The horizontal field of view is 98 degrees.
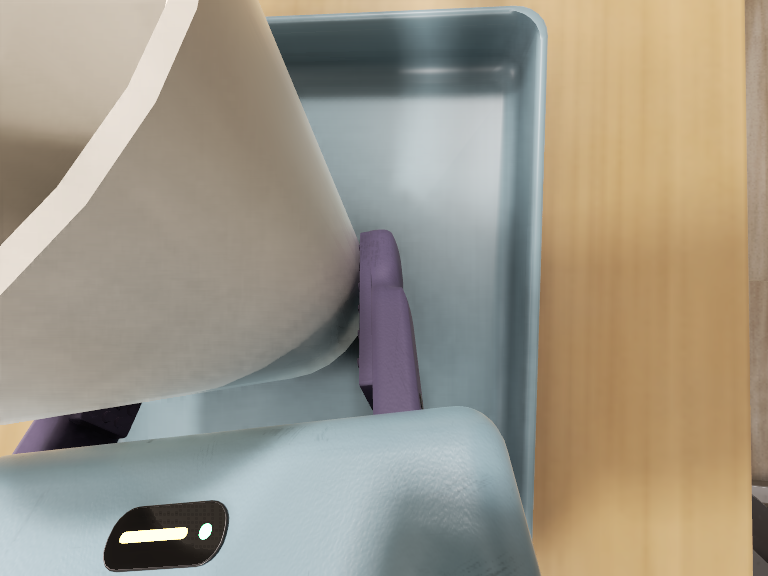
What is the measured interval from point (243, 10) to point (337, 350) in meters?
0.094

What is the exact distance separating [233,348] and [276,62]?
4.2 cm

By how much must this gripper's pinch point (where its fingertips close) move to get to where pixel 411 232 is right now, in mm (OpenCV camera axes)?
(19, -11, 27)

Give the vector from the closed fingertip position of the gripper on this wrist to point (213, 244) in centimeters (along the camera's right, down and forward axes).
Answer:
(-1.1, 0.9, -8.2)

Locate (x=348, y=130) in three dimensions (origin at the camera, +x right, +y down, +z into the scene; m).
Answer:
(-0.016, -0.071, 0.152)

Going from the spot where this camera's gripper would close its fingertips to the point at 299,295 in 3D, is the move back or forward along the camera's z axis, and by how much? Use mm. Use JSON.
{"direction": "back", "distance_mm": 55}

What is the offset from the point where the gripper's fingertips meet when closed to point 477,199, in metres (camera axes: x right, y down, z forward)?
(0.047, -0.024, 0.025)

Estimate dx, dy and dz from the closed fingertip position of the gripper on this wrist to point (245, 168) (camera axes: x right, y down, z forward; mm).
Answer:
(-8, 0, -81)

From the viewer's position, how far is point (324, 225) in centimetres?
6.4

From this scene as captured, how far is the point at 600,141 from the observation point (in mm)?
143

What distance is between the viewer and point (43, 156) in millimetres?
78

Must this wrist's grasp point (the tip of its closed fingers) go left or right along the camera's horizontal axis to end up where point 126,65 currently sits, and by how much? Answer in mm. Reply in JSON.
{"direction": "left", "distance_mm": 50}

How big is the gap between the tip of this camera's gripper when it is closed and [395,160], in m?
0.054

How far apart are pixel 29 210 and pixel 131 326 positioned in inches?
2.97

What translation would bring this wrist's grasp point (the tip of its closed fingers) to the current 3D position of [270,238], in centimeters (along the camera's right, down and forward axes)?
(-0.8, 0.7, -7.2)

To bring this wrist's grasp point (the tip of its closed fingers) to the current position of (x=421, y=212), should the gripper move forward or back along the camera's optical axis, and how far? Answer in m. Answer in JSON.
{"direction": "forward", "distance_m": 0.027}

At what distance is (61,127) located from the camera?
0.078 m

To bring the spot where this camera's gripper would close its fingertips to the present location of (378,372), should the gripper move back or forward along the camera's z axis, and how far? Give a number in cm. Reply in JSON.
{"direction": "back", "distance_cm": 4.2}

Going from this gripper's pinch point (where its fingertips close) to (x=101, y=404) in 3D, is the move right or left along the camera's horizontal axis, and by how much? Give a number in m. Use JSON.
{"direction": "left", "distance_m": 0.031}

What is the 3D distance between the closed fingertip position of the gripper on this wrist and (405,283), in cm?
3.2
